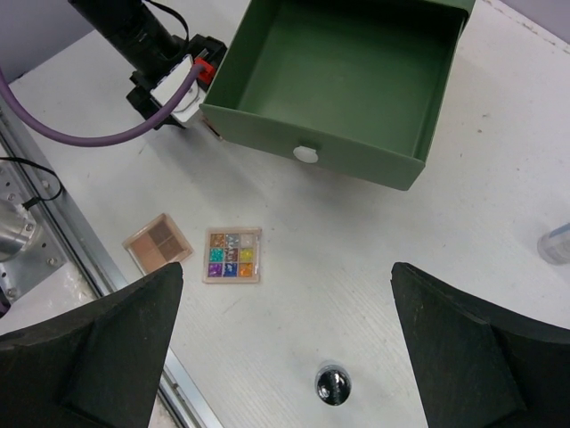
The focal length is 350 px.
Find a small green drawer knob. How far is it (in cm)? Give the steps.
Pixel: (307, 155)
Edges: (293, 151), (318, 158)
Apparent size = sqrt((318 - 293)^2 + (158 - 151)^2) = 26 px
Real size ≈ 2.1 cm
Depth = focal length * real size / apparent size = 350 * 2.1 / 26 = 28.3 cm
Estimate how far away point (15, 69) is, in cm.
59.6
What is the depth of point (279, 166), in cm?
48.0
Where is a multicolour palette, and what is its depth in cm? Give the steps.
Pixel: (232, 249)
Edges: (232, 228), (232, 283)
Apparent size = 283 - 228 = 55 px
Real size ≈ 7.0 cm
Depth = focal length * real size / apparent size = 350 * 7.0 / 55 = 44.5 cm
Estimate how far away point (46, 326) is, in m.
0.083
